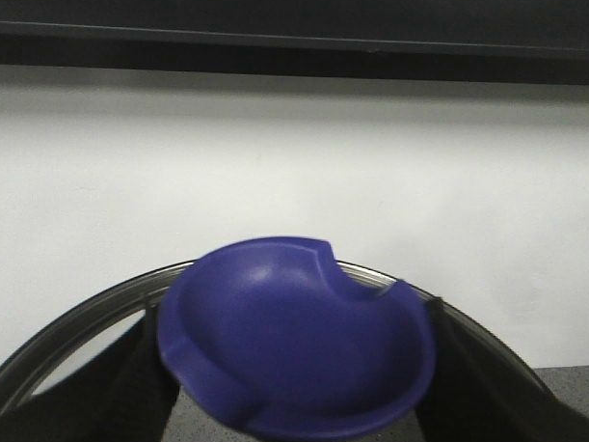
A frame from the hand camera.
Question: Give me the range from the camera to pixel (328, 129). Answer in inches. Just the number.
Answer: 14.1

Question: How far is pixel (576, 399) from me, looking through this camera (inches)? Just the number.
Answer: 18.2

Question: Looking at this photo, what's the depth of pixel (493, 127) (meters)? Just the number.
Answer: 0.375

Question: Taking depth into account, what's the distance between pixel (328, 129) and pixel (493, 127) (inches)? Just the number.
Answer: 5.2

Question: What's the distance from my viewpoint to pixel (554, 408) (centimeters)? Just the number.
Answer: 7.2

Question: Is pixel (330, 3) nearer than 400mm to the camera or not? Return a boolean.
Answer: True

